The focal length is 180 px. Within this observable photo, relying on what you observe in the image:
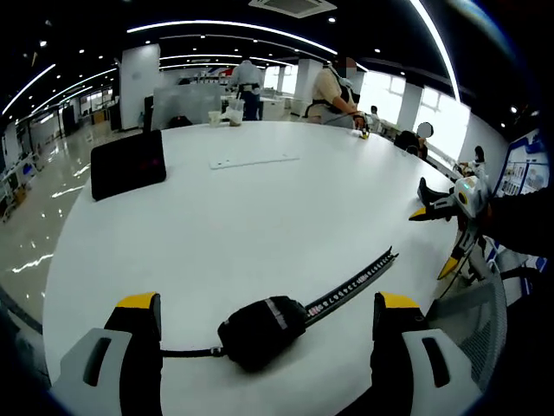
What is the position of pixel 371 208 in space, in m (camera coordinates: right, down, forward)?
(0.268, -0.005, 0.448)

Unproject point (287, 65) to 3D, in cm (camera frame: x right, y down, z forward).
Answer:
(51.2, -503.2, 490.7)

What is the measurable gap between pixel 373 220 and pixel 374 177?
305 millimetres

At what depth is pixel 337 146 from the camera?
0.868 meters

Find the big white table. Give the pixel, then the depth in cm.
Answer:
[217, 225], 32.6 cm

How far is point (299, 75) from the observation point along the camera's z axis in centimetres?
481.1

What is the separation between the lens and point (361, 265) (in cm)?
29.5

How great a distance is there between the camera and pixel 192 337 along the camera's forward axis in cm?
16.9

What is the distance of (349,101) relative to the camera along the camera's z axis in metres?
1.330

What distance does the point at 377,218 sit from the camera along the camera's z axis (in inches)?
16.32

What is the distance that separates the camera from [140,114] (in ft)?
10.322

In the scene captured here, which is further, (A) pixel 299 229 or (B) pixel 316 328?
(A) pixel 299 229

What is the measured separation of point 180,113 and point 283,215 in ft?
3.131

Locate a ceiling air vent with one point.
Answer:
(292, 8)

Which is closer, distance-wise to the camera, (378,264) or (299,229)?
(378,264)

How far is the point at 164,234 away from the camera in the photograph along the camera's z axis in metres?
0.287

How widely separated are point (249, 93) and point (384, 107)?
4.238m

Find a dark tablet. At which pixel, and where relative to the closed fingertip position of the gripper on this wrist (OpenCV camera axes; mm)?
[128, 164], offset (-371, -175, 233)

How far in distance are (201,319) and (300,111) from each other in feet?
18.750

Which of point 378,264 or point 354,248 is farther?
point 354,248

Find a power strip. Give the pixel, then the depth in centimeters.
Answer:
(255, 159), 56.9 centimeters
